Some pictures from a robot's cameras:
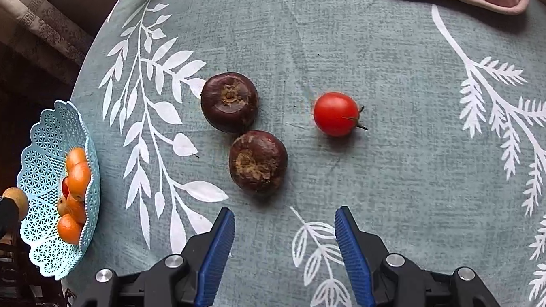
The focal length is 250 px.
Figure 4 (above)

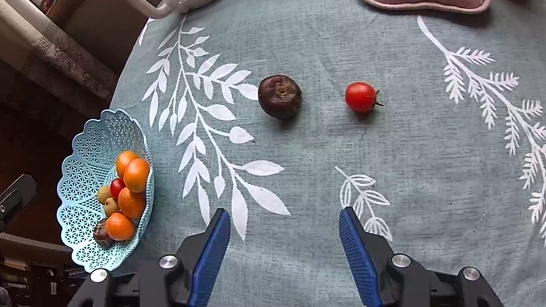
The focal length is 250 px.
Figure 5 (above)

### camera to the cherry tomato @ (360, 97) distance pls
20.2 centimetres

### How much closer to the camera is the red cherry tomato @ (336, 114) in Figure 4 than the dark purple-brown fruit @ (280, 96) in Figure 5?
8.4 centimetres

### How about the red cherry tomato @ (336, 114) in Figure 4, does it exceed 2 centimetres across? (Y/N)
Y

